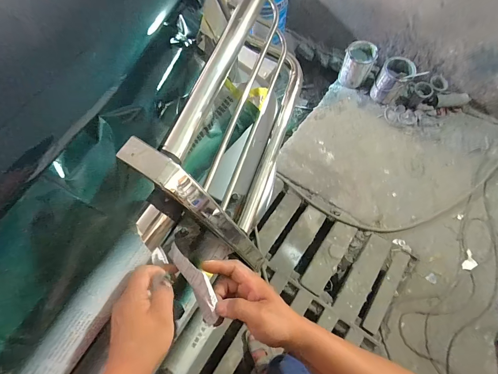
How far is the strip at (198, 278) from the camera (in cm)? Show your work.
Edge pixels: (174, 241), (219, 324)
Physical size: about 12.1 cm
Apparent size = sqrt((219 - 174)^2 + (324 - 241)^2) = 94 px
Focal length: about 270 px
Depth = focal length * physical size / apparent size = 270 * 12.1 / 94 = 34.8 cm
